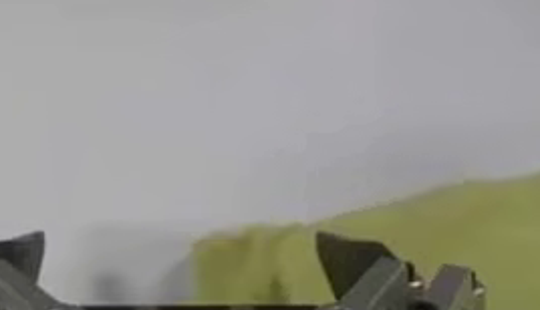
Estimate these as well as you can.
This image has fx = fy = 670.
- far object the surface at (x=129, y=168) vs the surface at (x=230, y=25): The surface at (x=230, y=25)
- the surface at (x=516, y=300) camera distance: 0.250 m
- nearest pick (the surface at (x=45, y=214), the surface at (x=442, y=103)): The surface at (x=45, y=214)
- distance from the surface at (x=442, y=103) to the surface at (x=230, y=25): 0.123 m
